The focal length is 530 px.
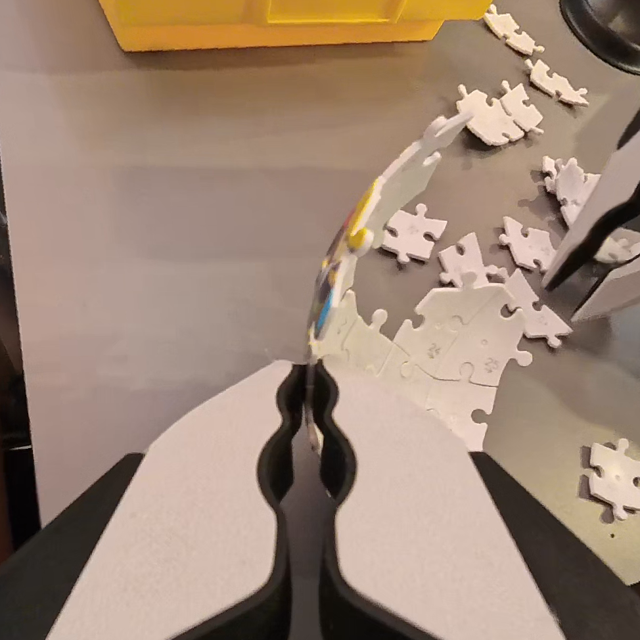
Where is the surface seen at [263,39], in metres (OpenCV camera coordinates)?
(-0.029, -0.135, 0.292)

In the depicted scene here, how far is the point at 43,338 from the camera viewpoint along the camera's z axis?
0.19 metres

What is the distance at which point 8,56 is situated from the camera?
0.25m

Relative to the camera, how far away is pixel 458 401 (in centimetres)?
19.9

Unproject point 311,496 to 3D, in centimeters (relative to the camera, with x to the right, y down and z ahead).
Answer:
(-0.3, 6.6, 18.5)

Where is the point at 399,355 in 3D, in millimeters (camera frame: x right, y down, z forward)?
(29, 15, 191)

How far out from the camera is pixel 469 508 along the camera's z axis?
7.9cm

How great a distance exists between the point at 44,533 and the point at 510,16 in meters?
0.42

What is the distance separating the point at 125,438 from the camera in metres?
0.18

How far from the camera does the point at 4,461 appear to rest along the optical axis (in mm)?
178

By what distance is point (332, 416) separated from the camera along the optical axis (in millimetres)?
102

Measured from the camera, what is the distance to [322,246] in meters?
0.25

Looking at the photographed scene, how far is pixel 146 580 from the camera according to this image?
0.07m
